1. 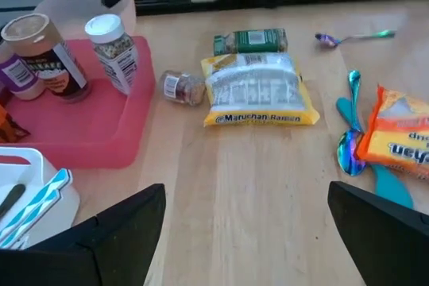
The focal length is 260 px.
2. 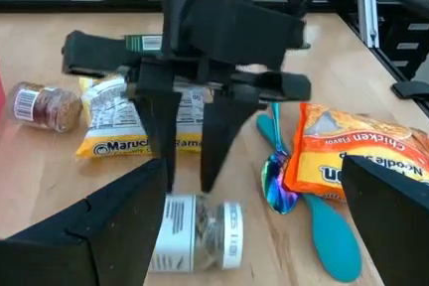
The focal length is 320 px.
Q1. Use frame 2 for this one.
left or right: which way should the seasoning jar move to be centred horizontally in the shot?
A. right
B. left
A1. A

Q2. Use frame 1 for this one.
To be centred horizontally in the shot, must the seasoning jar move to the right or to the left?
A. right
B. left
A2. A

